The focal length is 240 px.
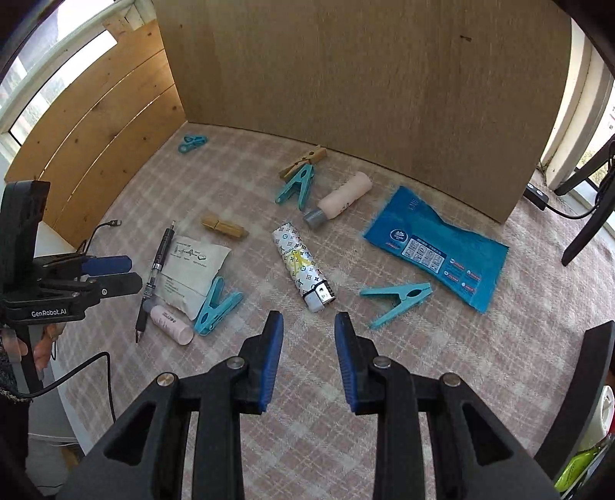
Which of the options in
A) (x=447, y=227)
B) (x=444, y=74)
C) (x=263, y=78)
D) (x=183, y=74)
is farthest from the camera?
(x=183, y=74)

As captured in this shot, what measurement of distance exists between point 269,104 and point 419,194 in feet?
0.676

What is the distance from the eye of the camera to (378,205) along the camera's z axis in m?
0.209

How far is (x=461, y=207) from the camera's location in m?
0.190

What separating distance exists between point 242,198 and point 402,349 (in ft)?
0.710

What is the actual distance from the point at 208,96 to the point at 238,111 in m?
0.076

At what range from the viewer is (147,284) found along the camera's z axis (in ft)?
0.700

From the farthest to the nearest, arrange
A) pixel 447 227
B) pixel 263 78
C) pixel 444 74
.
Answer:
pixel 263 78, pixel 447 227, pixel 444 74

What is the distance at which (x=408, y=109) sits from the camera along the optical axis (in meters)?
0.159

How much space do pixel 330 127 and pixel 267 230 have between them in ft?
0.425

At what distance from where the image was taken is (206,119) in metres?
0.345

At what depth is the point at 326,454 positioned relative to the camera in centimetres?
13.2

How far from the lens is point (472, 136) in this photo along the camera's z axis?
13.9cm

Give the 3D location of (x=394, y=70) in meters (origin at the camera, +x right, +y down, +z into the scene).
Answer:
(0.070, -0.151, 0.138)

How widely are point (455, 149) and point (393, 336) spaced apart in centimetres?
16.3

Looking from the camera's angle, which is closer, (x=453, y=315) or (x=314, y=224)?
(x=453, y=315)

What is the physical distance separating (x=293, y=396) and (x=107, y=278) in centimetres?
17.6

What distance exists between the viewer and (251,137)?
0.984 feet

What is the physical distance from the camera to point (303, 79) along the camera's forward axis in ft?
0.637

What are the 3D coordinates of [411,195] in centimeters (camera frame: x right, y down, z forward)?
(9.4, -5.5, 19.8)

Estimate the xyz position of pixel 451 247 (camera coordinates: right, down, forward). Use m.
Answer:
(0.119, -0.007, 0.172)

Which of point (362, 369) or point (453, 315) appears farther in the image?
point (453, 315)

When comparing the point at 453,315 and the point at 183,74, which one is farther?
the point at 183,74
